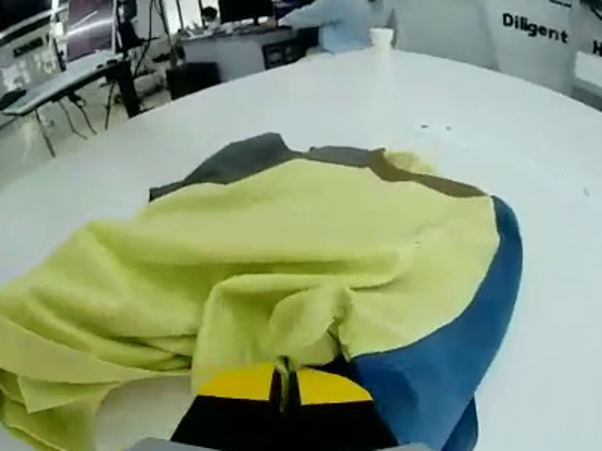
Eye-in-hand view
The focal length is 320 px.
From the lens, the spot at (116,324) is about 0.127 meters away.
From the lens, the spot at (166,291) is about 0.147 meters away.
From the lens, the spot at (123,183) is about 0.332 meters away.
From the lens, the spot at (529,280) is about 0.183 meters away.
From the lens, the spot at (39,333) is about 0.113 meters away.
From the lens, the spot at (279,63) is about 2.027 meters away.
